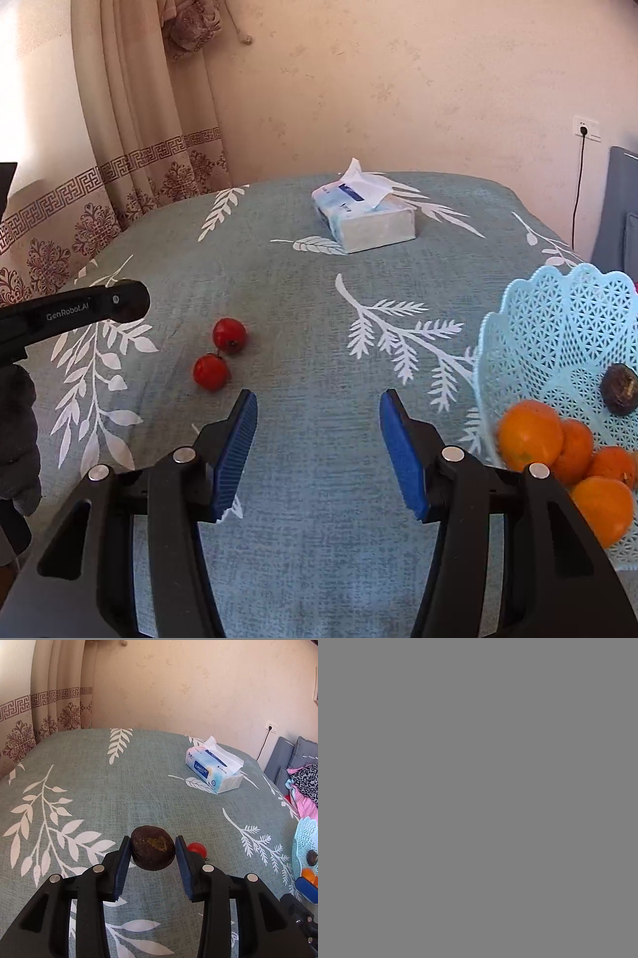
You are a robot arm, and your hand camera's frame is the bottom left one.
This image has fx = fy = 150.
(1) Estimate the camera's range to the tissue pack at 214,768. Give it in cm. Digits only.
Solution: 29.9
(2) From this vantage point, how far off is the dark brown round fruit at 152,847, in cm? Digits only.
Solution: 11.1
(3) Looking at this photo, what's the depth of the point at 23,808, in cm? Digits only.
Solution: 17.6
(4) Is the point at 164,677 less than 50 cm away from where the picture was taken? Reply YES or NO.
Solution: NO.
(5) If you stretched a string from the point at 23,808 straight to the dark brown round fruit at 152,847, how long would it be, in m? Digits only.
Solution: 0.233
